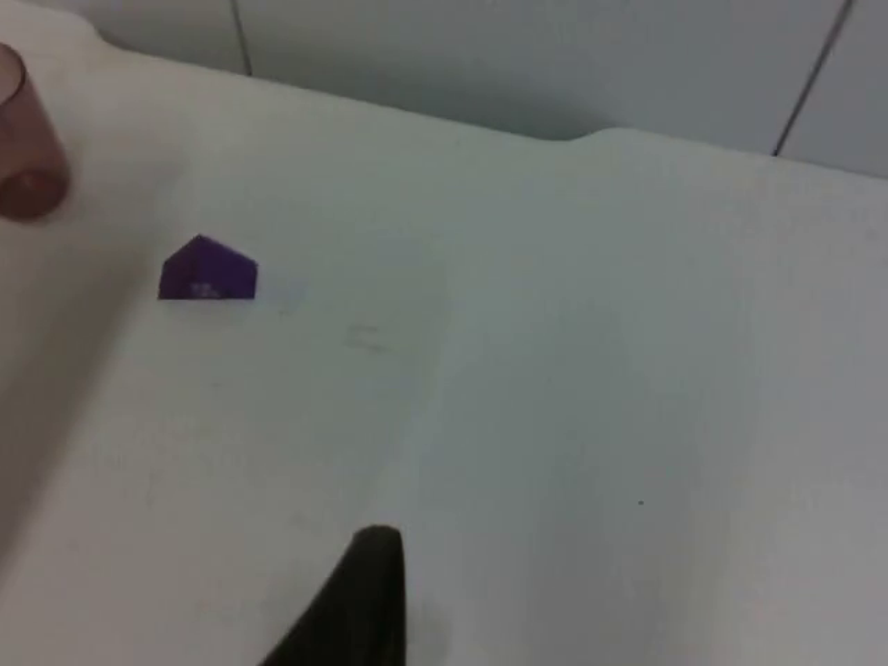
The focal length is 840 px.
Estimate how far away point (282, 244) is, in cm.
56.6
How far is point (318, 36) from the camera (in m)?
0.637
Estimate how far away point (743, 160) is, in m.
0.625
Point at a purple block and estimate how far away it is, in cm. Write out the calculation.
Pixel: (204, 271)
Endpoints: (163, 267), (257, 267)
Span in pixels = 257 - 163 = 94 px
Real span ~ 6.0 cm
Depth = focal length * real span / span in pixels = 840 * 6.0 / 94 = 53.6 cm
